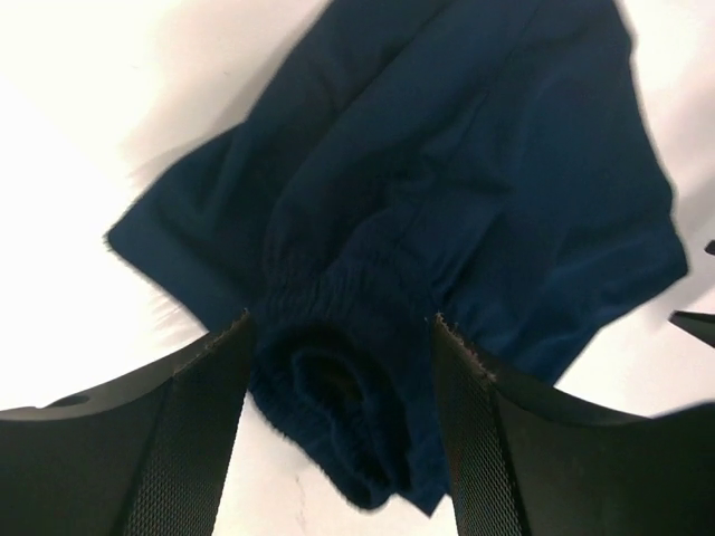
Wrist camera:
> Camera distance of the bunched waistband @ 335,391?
211 mm
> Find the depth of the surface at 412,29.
207 mm
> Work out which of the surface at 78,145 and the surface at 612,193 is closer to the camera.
The surface at 78,145
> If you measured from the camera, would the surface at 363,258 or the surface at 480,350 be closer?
The surface at 480,350
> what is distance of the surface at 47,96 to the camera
175 mm
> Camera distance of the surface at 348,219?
213 mm
